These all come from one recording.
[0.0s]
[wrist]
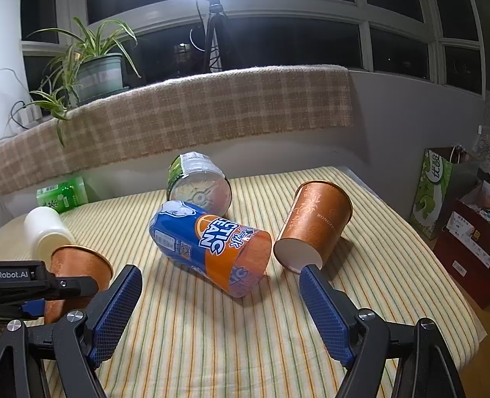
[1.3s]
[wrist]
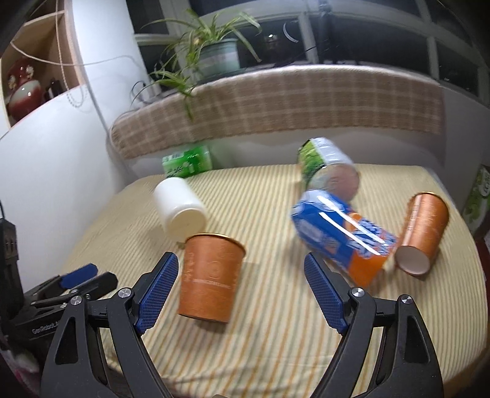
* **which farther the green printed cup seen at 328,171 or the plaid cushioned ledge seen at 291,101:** the plaid cushioned ledge
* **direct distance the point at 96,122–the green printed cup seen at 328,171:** 661 mm
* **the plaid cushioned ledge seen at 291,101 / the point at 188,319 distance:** 401 mm
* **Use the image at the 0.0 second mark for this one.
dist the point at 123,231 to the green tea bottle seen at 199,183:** 147 mm
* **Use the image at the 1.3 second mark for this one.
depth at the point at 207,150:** 424 mm
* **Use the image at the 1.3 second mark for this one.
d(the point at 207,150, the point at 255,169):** 124 mm
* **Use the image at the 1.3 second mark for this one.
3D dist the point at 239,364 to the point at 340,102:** 441 mm
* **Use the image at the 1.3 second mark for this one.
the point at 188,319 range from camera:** 185 mm
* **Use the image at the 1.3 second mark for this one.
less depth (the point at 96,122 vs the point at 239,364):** the point at 239,364
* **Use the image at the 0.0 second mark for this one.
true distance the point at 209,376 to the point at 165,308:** 84 mm
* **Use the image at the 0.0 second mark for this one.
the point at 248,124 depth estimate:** 437 mm
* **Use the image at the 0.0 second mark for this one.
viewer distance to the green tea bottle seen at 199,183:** 281 mm
